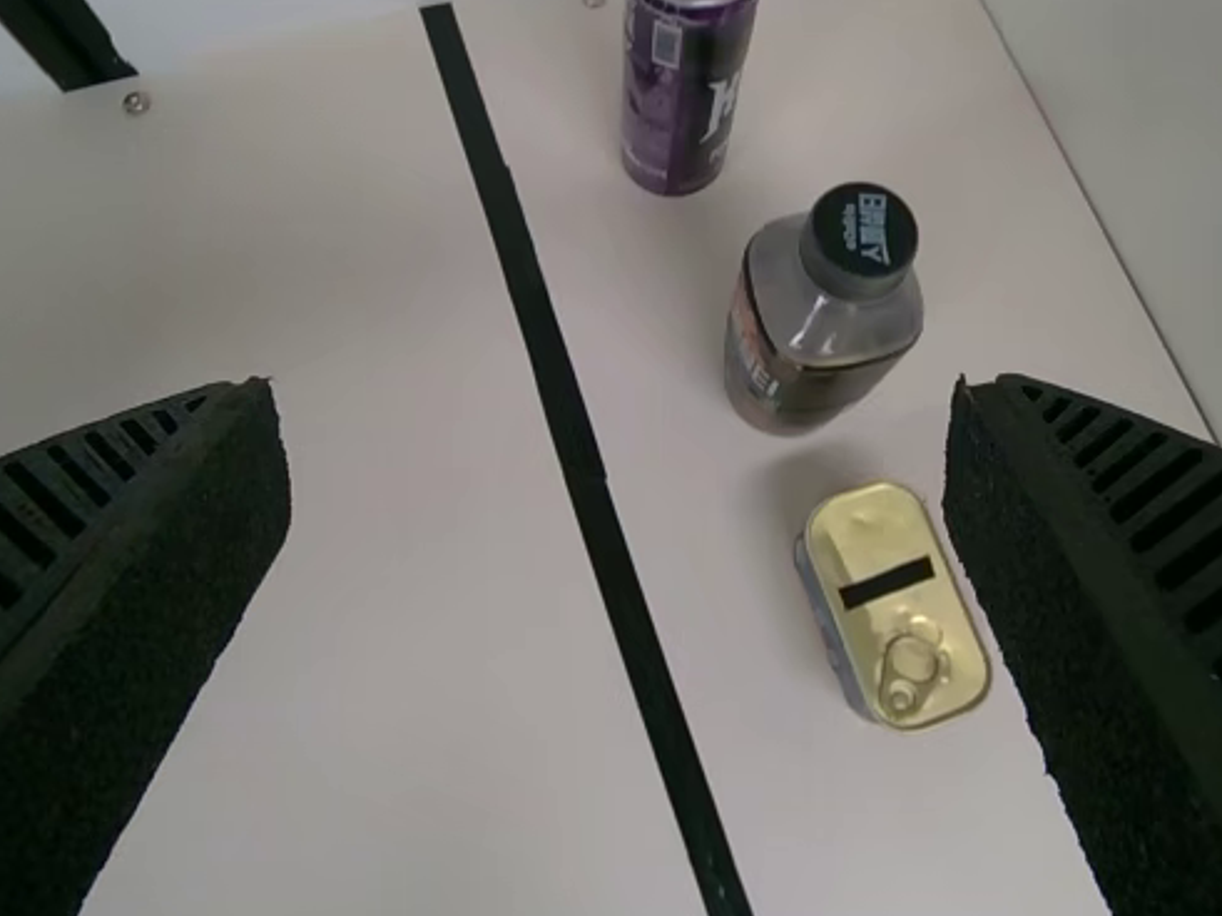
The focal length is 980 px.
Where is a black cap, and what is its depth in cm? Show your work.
Pixel: (859, 237)
Edge pixels: (840, 297), (878, 184)
Size in pixels = sqrt((878 - 840)**2 + (297 - 184)**2) = 119 px
True size ~ 4.3 cm
Distance from the camera = focal length * true size / size in pixels = 980 * 4.3 / 119 = 35.4 cm
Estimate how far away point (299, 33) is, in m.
0.54
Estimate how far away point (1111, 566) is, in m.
0.08
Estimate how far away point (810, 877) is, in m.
0.41
